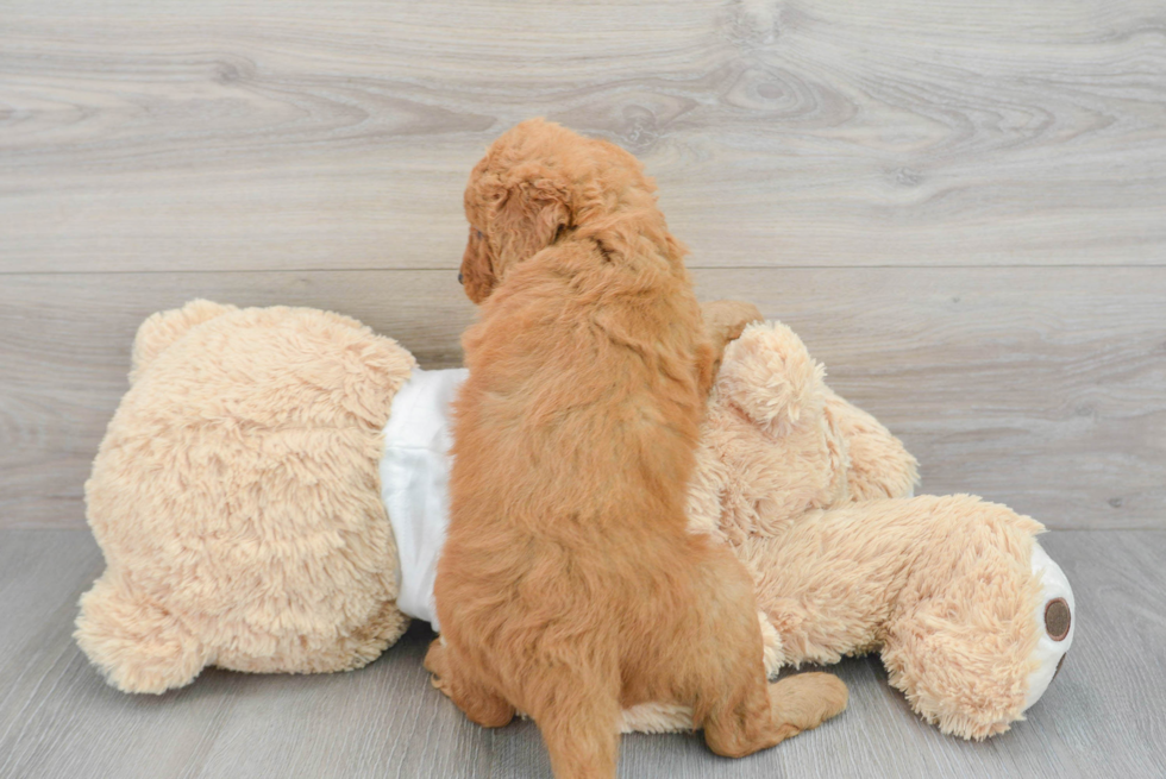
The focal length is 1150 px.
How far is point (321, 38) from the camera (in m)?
0.879
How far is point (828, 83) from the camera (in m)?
0.888
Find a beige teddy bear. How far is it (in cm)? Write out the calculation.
Location: (355, 522)
Opposite edges: (91, 479), (1061, 579)
Size in the image = √((1061 - 91)² + (579 - 479)²) = 975 px
Actual size ≈ 68.0 cm
Depth = focal length · actual size / size in the image = 1150 · 68.0 / 975 = 80.2 cm
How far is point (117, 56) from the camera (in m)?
0.887
